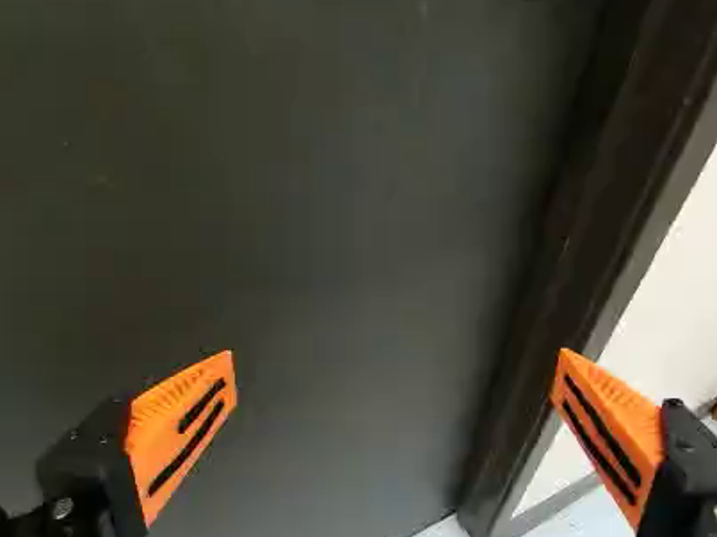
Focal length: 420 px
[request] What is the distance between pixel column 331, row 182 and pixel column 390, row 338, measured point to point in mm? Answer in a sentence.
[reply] The real-world distance between pixel column 331, row 182 and pixel column 390, row 338 is approximately 181 mm.
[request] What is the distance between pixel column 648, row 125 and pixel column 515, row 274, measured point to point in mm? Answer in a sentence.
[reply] The real-world distance between pixel column 648, row 125 and pixel column 515, row 274 is approximately 185 mm.
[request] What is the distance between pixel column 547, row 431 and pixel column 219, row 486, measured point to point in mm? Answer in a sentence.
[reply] The real-world distance between pixel column 547, row 431 and pixel column 219, row 486 is approximately 388 mm.
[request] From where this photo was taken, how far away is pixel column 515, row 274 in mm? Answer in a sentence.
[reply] Pixel column 515, row 274 has a depth from the camera of 427 mm.
